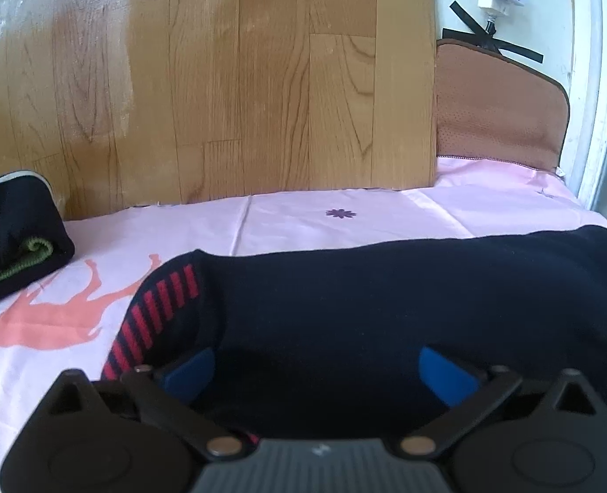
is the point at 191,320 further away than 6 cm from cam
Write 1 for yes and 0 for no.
1
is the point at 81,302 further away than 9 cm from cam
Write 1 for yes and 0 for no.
1
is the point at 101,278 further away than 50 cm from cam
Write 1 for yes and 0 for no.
0
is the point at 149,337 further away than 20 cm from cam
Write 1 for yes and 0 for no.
0
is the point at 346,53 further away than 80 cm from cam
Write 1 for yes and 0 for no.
0
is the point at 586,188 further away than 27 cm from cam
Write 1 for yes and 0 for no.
1
